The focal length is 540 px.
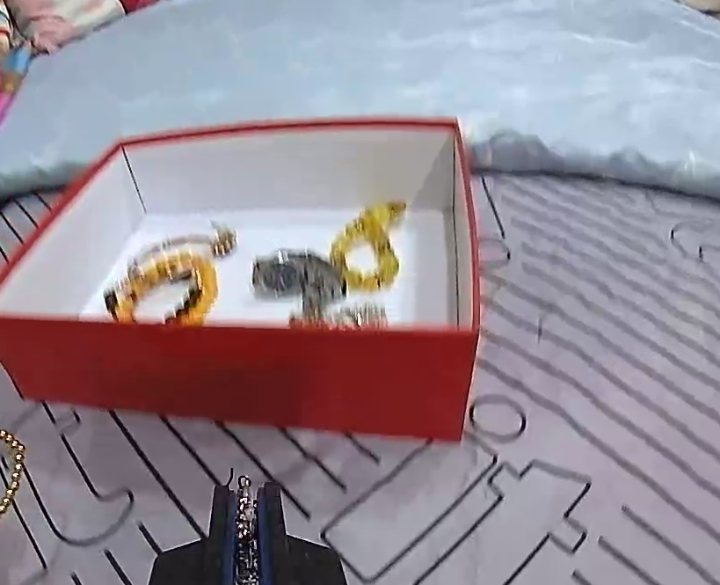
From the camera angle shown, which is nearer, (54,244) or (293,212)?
(54,244)

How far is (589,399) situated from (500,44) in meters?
0.444

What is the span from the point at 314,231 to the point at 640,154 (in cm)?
25.3

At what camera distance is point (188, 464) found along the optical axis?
220 millimetres

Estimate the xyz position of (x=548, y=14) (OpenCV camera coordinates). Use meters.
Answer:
(0.283, -0.396, 0.674)

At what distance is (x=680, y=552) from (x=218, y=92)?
1.564 ft

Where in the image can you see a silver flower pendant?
(244, 534)

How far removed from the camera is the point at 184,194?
36.8 cm

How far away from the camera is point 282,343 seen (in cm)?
19.3

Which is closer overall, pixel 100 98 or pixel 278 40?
pixel 100 98

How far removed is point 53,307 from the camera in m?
0.276

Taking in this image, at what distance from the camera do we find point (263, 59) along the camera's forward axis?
0.529m

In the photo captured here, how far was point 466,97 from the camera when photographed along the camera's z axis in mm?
413

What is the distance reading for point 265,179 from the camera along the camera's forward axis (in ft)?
1.162

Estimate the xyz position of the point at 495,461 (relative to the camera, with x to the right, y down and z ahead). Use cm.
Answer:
(5.8, 6.8, 21.5)

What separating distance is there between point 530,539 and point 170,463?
15.6cm

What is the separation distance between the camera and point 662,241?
12.77 inches

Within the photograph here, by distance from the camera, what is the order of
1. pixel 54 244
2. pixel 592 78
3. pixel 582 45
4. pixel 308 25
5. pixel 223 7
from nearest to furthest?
pixel 54 244
pixel 592 78
pixel 582 45
pixel 308 25
pixel 223 7
